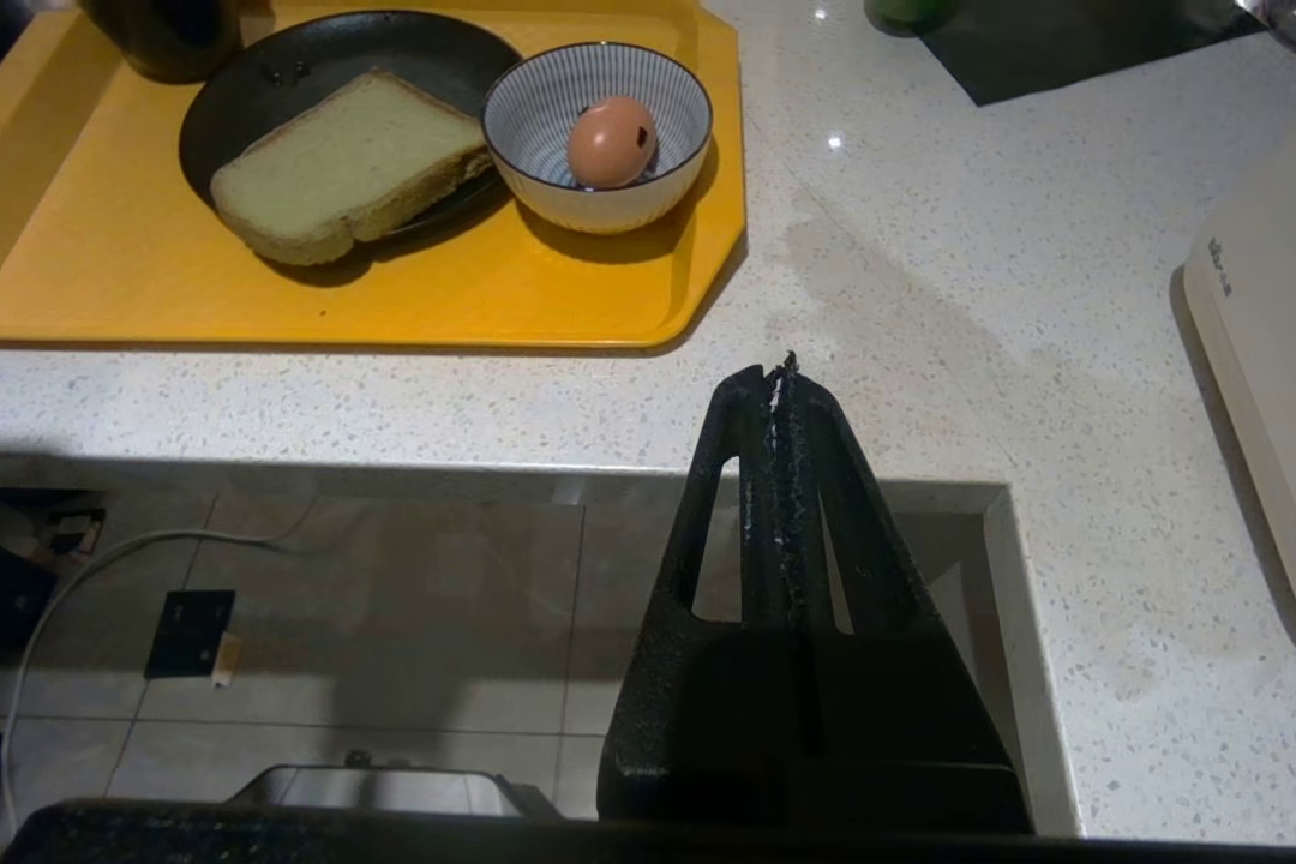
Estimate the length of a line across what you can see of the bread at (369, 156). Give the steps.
Real size ≈ 13.0 cm
Edge pixels: (242, 238), (449, 106)
Apparent size = √((449 − 242)² + (238 − 106)²) = 246 px
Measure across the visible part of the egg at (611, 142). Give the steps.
Real size ≈ 4.6 cm
Edge pixels: (568, 142), (657, 142)
Apparent size = 657 − 568 = 89 px
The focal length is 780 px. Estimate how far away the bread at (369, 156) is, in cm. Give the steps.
Distance = focal length × real size ÷ apparent size = 780 × 13.0 ÷ 246 = 41.2 cm
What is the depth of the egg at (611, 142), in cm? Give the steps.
Distance = focal length × real size ÷ apparent size = 780 × 4.6 ÷ 89 = 40.3 cm
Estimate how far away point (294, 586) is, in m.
1.211
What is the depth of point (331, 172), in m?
0.403
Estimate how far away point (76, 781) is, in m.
1.060
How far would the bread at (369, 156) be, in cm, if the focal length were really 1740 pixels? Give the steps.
Distance = focal length × real size ÷ apparent size = 1740 × 13.0 ÷ 246 = 92.0 cm
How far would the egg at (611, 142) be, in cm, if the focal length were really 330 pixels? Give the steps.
Distance = focal length × real size ÷ apparent size = 330 × 4.6 ÷ 89 = 17.1 cm
